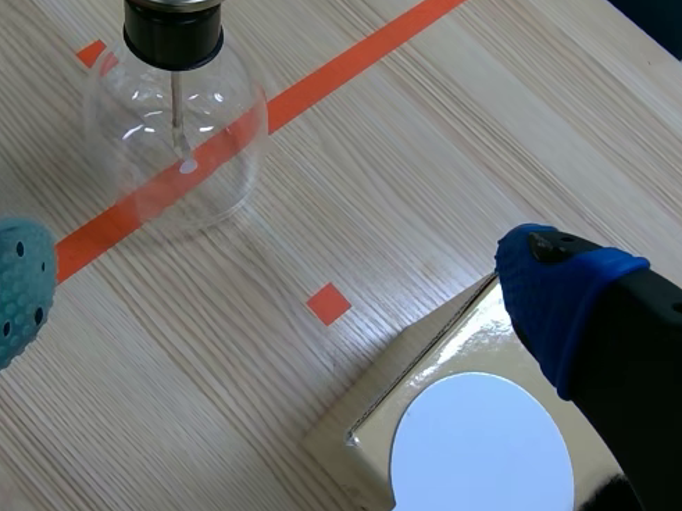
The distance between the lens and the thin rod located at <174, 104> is 0.23 m.
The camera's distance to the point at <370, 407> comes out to 0.20 m.
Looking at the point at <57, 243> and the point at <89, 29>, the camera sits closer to the point at <57, 243>.
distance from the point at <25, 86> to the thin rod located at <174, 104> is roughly 0.16 m
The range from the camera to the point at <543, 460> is 0.20 m.
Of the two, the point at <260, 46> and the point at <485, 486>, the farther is the point at <260, 46>.
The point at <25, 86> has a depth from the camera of 0.32 m.
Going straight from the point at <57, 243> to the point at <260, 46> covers 0.19 m.
